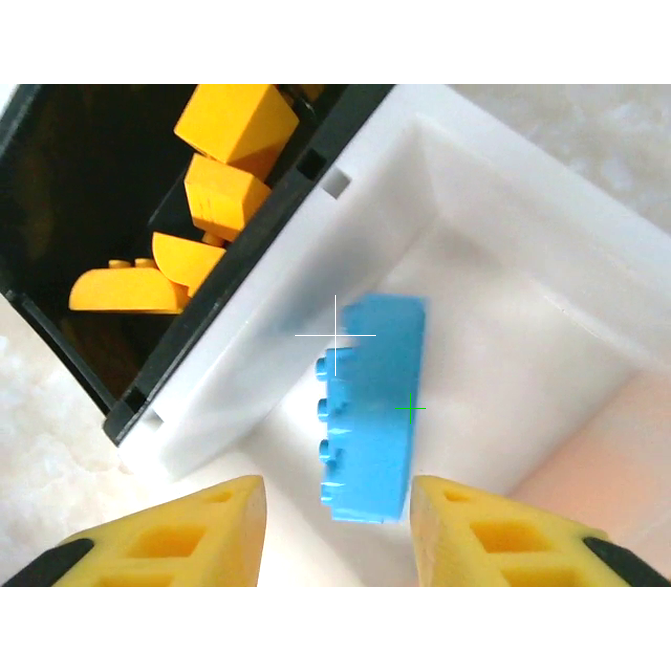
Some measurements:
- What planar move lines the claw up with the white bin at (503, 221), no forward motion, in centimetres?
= 4.8 right / 5.1 up
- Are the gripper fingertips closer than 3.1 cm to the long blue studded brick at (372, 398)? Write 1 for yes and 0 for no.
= 0
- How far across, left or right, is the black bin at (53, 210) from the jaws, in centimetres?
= 12.7 left
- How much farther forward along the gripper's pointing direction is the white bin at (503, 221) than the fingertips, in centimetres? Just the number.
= 5.3
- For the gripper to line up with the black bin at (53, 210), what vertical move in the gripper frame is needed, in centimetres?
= 4.5 up
